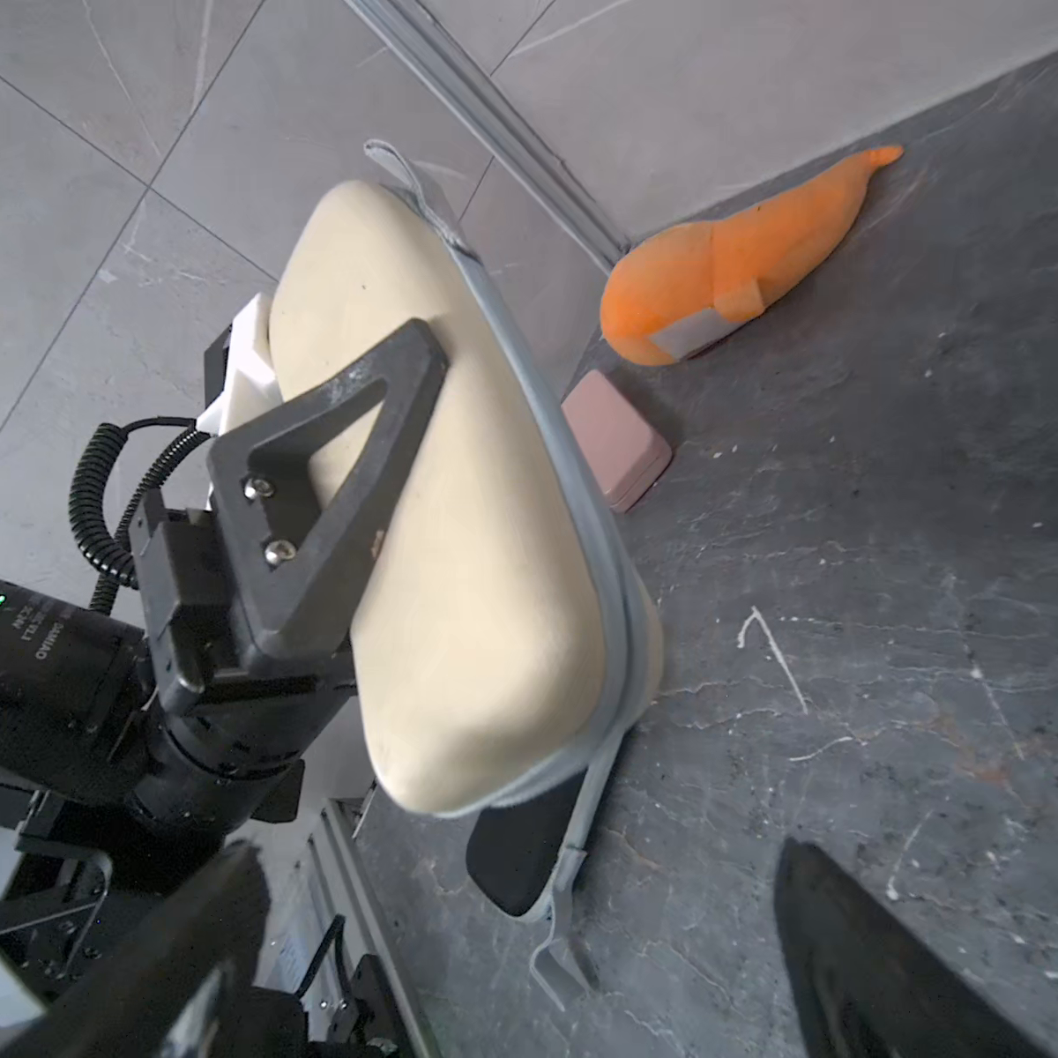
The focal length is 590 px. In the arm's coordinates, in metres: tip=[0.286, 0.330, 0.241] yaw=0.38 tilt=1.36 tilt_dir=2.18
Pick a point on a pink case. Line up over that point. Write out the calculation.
Pink case: pixel (618, 439)
Going straight down, the gripper lands at: (1006, 1043)
Error right in the picture ≈ -0.091 m
Error up in the picture ≈ 0.378 m
Picture right, in the arm's axes = (cos(yaw), sin(yaw)) = (cos(0.38), sin(0.38)) = (0.929, 0.371)
Picture up, in the arm's axes = (-sin(yaw), cos(yaw)) = (-0.371, 0.929)
Move = error right · picture right + error up · picture up = -0.091 · (0.929, 0.371) + 0.378 · (-0.371, 0.929) = (-0.225, 0.317) m
New position = tip + move = (0.286, 0.330) + (-0.225, 0.317) = (0.061, 0.647) m
Length of the move = √((-0.225)² + 0.317²) = 0.389 m
Lined up already (within 0.02 m)? 0.389 ≥ 0.02, so no
